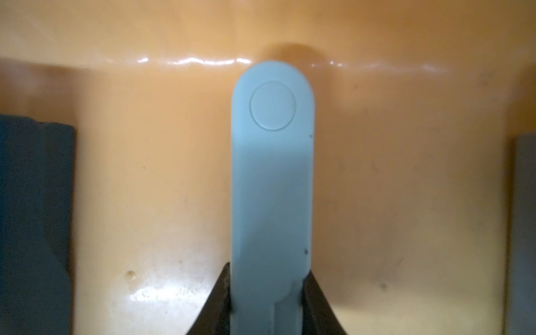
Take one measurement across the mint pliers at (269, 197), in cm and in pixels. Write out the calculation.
Physical size: about 2.9 cm
Endpoints: (231, 197), (312, 198)
Size in the image = sqrt((312 - 231)^2 + (198 - 197)^2) = 81 px
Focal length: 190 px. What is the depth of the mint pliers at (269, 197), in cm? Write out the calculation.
Distance from the camera = focal length * physical size / size in the image = 190 * 2.9 / 81 = 6.8 cm
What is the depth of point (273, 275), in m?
0.068
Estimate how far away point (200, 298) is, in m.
0.095
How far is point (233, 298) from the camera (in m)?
0.069
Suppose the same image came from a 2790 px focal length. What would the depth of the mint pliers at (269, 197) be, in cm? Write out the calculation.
Distance from the camera = focal length * physical size / size in the image = 2790 * 2.9 / 81 = 99.9 cm
